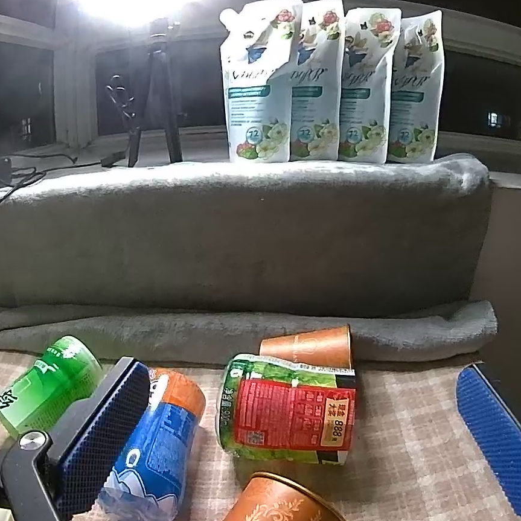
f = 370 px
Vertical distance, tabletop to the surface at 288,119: 0.244 metres
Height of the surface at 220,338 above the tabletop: 0.034 metres
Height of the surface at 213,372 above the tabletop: 0.000 metres
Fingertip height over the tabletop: 0.175 metres
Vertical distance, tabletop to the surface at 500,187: 0.185 metres
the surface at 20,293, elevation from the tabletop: 0.064 metres
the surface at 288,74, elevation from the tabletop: 0.303 metres
